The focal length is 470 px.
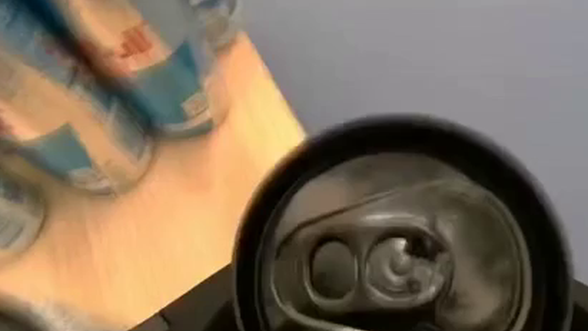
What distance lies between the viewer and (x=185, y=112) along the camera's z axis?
0.253 meters

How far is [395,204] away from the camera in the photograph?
74 millimetres

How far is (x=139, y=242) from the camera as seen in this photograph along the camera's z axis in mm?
249

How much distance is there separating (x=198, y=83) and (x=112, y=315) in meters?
0.123

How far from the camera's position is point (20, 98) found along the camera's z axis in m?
0.194

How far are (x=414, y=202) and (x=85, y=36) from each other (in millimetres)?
175

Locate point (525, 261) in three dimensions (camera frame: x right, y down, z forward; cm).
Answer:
(3.7, 1.5, 6.9)

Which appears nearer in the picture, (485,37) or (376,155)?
(376,155)

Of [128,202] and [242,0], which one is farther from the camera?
[242,0]

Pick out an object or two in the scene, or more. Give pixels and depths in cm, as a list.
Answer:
- black-topped can [402, 277]: 7.2 cm
- board [172, 212]: 25.4 cm

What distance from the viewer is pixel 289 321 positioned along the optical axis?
7.5 cm

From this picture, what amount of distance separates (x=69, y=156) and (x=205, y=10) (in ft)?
0.361

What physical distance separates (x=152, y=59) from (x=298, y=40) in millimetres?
153

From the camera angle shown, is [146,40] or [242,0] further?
[242,0]

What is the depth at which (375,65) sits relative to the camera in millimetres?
328

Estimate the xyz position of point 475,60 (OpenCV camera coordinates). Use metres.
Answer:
(0.128, -0.074, 0.317)

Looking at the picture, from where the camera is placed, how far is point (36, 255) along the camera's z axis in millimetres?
256

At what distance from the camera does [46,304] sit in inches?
9.51
